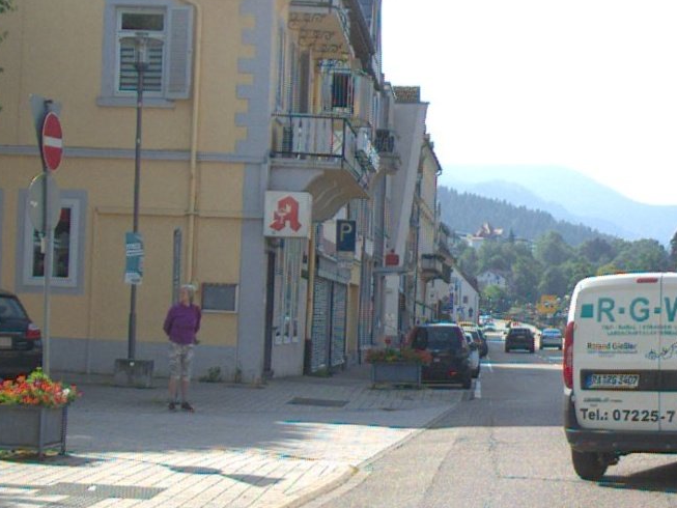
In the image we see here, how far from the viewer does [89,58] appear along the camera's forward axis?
32.5 m

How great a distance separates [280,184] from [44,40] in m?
5.14

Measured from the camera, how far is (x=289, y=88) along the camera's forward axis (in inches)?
1372

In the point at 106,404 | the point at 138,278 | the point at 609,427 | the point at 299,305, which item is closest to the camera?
the point at 609,427

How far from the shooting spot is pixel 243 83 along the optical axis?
105ft

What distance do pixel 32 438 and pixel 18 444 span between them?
0.45ft

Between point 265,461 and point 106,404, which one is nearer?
point 265,461

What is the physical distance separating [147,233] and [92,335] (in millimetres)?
2116

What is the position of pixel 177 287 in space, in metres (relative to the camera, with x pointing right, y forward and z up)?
(-2.42, 25.96, -0.49)

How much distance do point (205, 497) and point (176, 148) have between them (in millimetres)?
19051

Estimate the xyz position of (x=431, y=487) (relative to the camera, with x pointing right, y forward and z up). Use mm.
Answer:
(811, 14562, -1939)

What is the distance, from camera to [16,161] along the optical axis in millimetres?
32622

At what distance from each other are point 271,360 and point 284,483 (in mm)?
18615

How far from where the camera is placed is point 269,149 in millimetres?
31883

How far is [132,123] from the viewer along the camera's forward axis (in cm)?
3229

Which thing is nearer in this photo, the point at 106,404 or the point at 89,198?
the point at 106,404

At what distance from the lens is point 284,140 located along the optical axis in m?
32.5

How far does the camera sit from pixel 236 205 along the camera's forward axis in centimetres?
3186

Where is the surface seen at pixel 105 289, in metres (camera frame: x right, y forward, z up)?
(-4.37, 32.26, -0.65)

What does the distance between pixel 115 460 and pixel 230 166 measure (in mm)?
16117

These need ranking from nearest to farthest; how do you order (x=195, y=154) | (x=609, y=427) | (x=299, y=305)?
(x=609, y=427), (x=195, y=154), (x=299, y=305)

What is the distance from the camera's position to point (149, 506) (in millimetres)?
12766

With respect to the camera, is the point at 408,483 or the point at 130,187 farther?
the point at 130,187
